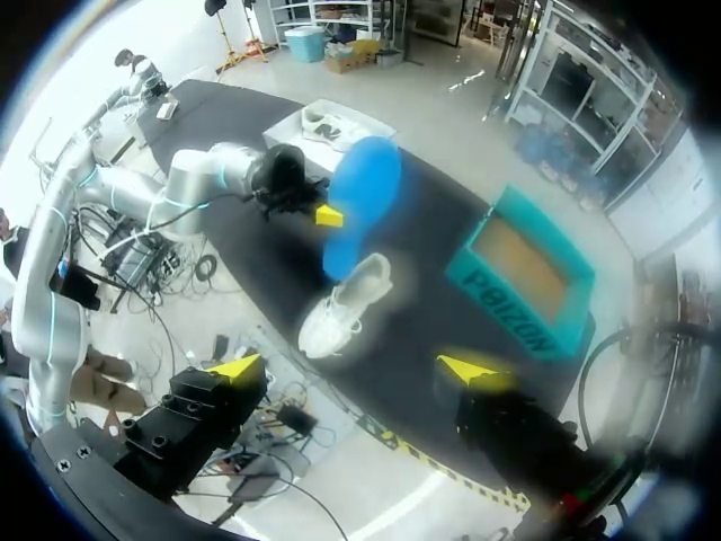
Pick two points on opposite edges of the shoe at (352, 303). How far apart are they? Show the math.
True size ≈ 27.4 cm
Endpoints: (304, 352), (390, 266)
Size in the image = √((390 - 304)² + (352 - 266)²) = 122 px
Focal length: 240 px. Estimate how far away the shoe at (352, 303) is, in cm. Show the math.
Distance from the camera = focal length · true size / size in the image = 240 · 27.4 / 122 = 53.9 cm
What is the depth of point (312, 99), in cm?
212.9
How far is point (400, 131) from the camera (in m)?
1.884
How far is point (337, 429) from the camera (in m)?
1.044
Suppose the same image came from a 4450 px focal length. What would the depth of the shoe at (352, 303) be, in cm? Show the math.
Distance from the camera = focal length · true size / size in the image = 4450 · 27.4 / 122 = 999.4 cm
